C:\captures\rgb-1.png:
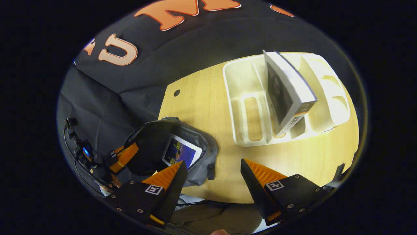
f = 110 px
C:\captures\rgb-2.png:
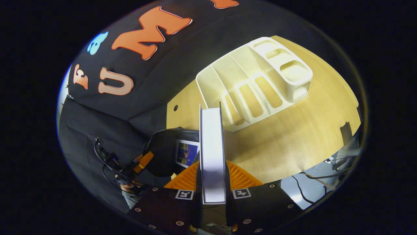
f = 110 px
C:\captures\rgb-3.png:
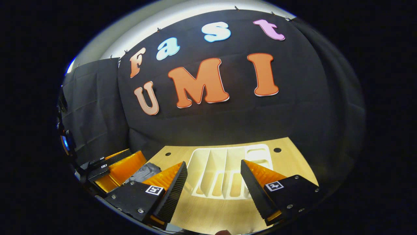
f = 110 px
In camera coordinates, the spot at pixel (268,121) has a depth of 60 cm.
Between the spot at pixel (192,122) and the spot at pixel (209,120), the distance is 13 cm.
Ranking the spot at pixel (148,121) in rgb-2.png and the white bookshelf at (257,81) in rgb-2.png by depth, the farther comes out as the spot at pixel (148,121) in rgb-2.png.
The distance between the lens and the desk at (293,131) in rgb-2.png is 25 cm.
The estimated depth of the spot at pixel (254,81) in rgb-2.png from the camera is 39 cm.
